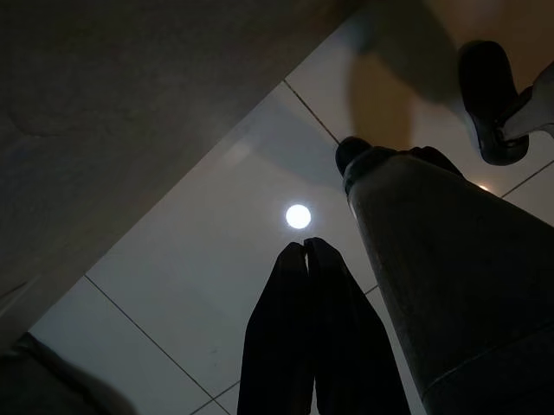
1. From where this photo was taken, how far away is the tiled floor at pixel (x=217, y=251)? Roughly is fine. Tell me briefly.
I'd estimate 689 mm.
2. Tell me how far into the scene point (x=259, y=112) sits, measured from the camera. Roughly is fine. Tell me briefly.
About 599 mm.
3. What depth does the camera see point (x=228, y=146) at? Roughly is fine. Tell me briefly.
Roughly 621 mm.
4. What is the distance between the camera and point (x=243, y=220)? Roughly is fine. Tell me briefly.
I'd say 665 mm.
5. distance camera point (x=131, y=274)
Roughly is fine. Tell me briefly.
Roughly 720 mm.
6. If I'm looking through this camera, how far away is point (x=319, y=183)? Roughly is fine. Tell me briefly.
Looks like 635 mm.
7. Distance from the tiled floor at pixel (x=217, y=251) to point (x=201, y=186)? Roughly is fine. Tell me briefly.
About 134 mm apart.
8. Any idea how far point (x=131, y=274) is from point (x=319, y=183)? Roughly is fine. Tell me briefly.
approx 429 mm
